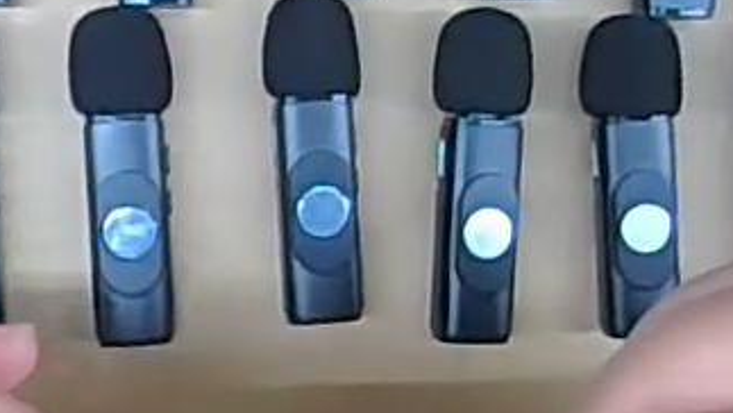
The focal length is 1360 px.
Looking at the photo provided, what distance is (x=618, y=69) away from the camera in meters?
0.277

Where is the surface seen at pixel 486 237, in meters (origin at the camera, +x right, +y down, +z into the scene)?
(0.024, 0.006, 0.272)

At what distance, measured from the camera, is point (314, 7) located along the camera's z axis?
0.268 m

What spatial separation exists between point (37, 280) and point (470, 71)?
0.097 meters

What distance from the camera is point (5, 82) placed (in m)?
0.270

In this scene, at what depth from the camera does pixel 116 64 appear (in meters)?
0.261

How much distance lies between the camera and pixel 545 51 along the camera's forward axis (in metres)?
0.287

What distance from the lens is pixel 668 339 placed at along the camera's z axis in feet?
0.609

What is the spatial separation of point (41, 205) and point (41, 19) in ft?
0.123

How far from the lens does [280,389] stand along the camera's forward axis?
27.6cm

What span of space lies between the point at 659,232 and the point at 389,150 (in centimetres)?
5.7

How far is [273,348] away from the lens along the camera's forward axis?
0.276 metres

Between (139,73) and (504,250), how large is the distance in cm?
8.0

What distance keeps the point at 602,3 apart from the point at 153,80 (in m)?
0.095

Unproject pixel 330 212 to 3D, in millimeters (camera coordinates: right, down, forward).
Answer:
(-7, 1, 265)

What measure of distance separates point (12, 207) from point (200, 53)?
49 millimetres

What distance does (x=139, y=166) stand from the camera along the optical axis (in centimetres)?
26.1

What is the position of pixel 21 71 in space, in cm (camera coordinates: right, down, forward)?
(-6.9, -2.7, 27.0)
